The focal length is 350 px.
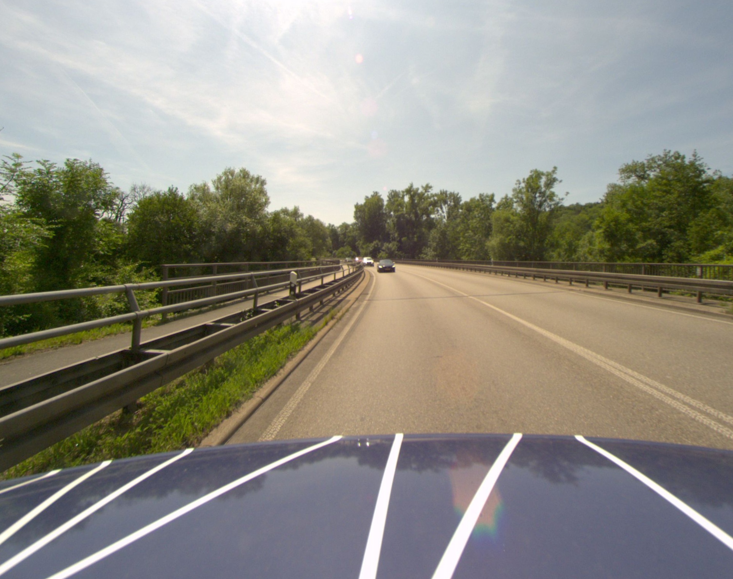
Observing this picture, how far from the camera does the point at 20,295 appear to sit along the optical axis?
828 cm

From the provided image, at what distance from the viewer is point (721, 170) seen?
6915 centimetres

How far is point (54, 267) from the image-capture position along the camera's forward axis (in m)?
9.94

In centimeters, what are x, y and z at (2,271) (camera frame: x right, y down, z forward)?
(-784, -44, 847)

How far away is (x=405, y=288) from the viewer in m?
18.6

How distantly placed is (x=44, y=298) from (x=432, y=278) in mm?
19790

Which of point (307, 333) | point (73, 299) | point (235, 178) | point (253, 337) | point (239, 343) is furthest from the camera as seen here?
point (235, 178)

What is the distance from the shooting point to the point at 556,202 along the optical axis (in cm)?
3075

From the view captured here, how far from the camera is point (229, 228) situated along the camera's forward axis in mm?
35259

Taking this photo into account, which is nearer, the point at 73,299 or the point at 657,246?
the point at 73,299

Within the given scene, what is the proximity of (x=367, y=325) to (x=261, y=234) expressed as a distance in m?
31.4

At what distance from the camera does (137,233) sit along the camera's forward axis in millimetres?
34219

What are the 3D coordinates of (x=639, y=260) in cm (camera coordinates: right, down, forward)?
(1999, -211, 2354)

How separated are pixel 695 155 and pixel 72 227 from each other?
35344 mm

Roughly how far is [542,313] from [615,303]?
3.12m

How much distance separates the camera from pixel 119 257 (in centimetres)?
3707

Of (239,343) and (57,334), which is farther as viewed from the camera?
(57,334)

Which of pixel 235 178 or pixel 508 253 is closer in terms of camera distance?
pixel 508 253

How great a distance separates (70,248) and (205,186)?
33342mm

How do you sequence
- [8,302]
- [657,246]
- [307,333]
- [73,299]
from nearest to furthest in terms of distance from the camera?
1. [307,333]
2. [8,302]
3. [73,299]
4. [657,246]

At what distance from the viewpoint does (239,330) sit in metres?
5.72

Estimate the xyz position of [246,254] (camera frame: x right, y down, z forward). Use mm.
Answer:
(-11892, -3683, 36854)

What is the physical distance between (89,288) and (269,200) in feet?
106
